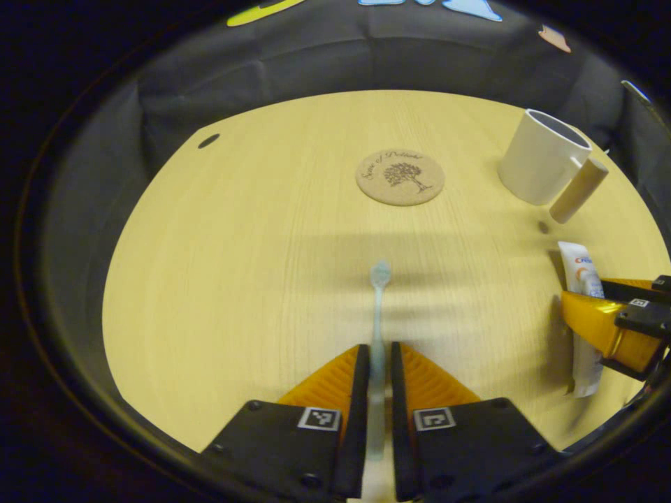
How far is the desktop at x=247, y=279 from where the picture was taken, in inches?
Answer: 7.6 in.
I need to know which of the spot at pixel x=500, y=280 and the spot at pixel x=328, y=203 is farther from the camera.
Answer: The spot at pixel x=328, y=203.
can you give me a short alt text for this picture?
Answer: robot gripper over a toothbrush on a wooden table
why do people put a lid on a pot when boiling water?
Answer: it traps the heat so the water boils faster.
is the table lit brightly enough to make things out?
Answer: yes, it's well lit
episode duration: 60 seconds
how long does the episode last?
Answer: the episode lasts 60 seconds.
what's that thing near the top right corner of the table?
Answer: it's a white mug with a dark inside and a tan handle.
